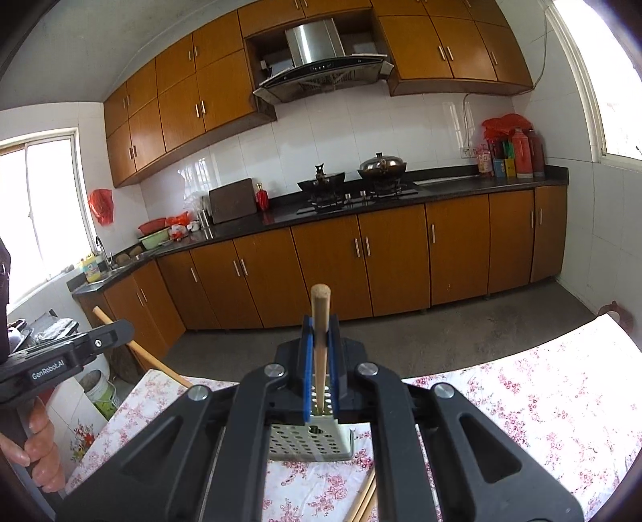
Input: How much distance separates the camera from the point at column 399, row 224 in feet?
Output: Relative to the camera, the point at column 399, row 224 sits at a depth of 4.1 ft.
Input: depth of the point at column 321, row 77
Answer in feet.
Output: The point at column 321, row 77 has a depth from the camera of 3.9 ft.
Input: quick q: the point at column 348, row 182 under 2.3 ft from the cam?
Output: Nope
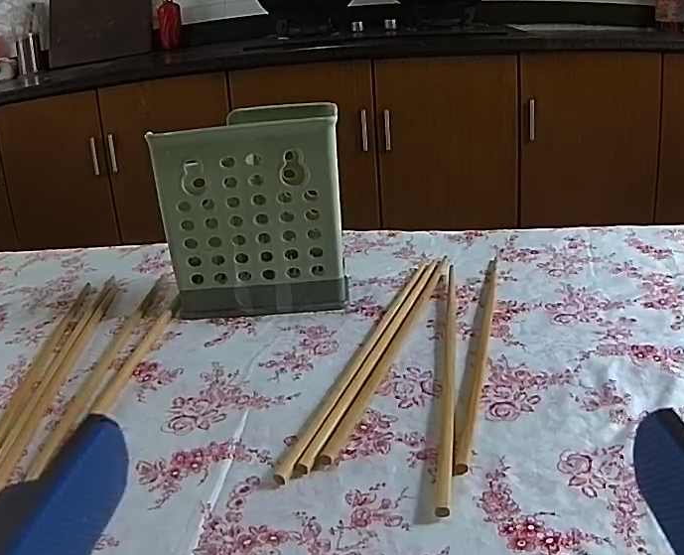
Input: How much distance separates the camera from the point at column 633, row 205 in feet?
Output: Relative to the camera, the point at column 633, row 205 sits at a depth of 5.1 ft.
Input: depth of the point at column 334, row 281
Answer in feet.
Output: The point at column 334, row 281 has a depth from the camera of 1.4 ft.
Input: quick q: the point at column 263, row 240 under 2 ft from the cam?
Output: Yep
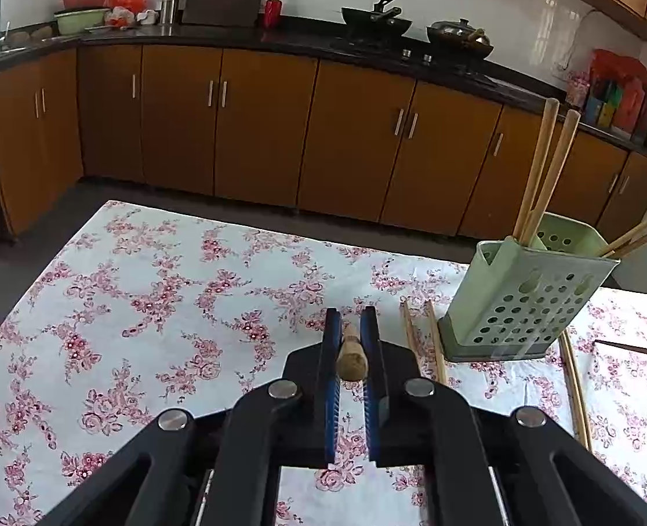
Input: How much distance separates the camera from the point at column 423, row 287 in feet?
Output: Relative to the camera, the point at column 423, row 287 sits at a depth of 1.3 ft.
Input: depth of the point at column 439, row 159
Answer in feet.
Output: The point at column 439, row 159 has a depth from the camera of 4.4 ft.
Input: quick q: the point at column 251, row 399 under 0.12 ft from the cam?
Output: Nope
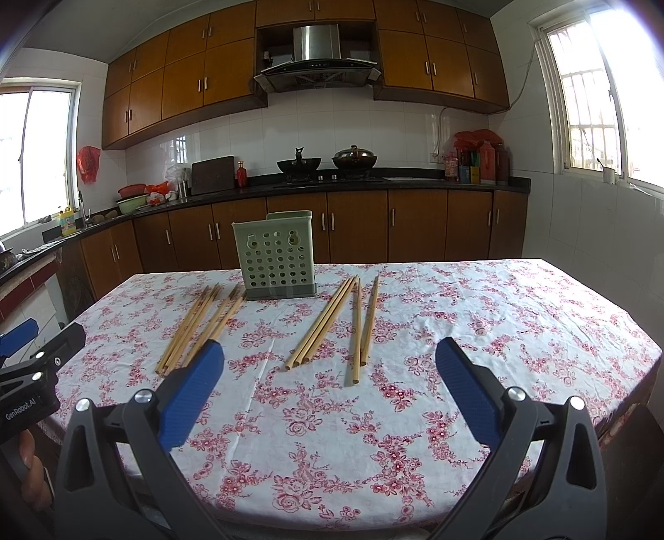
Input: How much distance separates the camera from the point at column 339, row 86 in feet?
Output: Relative to the camera, the point at column 339, row 86 sits at a depth of 5.4 ft.
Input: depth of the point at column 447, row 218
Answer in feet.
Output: The point at column 447, row 218 has a depth from the camera of 5.0 ft.
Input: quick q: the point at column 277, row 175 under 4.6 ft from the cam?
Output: Nope
